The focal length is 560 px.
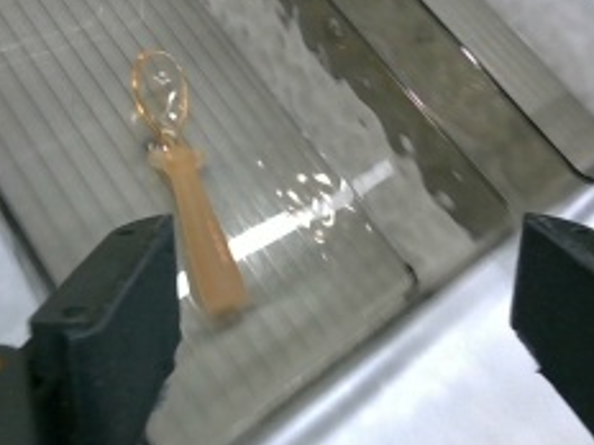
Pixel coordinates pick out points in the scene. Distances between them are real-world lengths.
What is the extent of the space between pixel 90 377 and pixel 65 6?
0.897 ft

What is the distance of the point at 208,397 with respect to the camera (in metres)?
0.22

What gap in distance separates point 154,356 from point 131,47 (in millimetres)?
237

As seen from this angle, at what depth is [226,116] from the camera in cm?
28.3

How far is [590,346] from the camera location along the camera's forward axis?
0.262 ft

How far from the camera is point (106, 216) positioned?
0.797 feet

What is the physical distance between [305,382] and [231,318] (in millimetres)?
42

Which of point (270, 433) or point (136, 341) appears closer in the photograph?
point (136, 341)

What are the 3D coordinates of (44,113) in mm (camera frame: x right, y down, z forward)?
(-116, -50, 257)

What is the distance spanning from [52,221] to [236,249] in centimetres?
7.9

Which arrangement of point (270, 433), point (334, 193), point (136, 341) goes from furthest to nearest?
point (334, 193) → point (270, 433) → point (136, 341)

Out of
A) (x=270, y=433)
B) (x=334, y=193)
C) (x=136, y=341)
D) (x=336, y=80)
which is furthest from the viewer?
(x=334, y=193)

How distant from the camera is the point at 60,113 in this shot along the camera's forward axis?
0.26m

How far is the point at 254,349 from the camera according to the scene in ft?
0.77

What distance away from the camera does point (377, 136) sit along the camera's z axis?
24.9 centimetres

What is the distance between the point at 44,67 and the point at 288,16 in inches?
4.70

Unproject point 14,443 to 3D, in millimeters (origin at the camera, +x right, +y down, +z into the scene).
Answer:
(-27, 22, 54)

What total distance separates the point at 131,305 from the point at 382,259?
206 mm

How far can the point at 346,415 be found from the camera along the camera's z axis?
9.31 inches

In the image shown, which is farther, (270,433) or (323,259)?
(323,259)

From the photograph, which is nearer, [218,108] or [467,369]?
[467,369]

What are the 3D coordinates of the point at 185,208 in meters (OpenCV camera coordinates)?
(-0.049, -0.006, 0.245)

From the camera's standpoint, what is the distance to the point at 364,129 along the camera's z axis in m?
0.25
